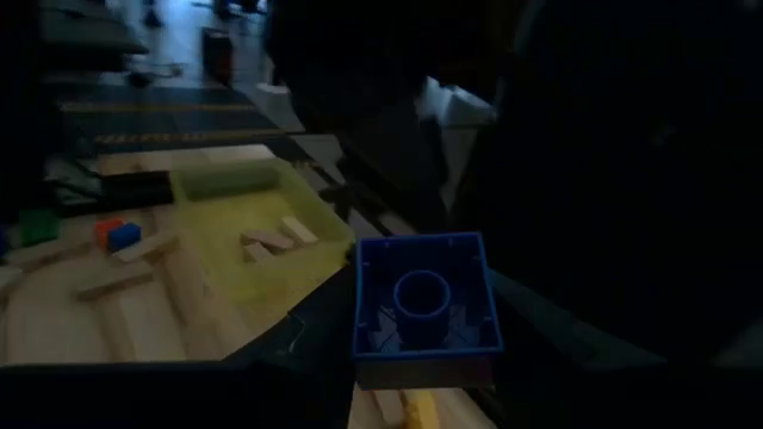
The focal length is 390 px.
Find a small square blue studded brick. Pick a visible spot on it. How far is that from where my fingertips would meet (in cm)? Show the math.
Where the fingertips would meet: pixel (423, 283), depth ≈ 10.9 cm
Small square blue studded brick: pixel (411, 317), depth ≈ 8.6 cm
Forward = object depth − fingertip depth = 8.6 − 10.9 = -2.3 cm
Right of the fingertips ≈ -0.5 cm
Down from the fingertips ≈ 0.4 cm
Distance = √(forward² + right² + down²) = √((-2.3)² + (-0.5)² + 0.4²) = 2.4 cm
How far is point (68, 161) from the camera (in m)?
0.553
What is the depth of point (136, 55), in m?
0.824
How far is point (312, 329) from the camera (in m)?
0.070
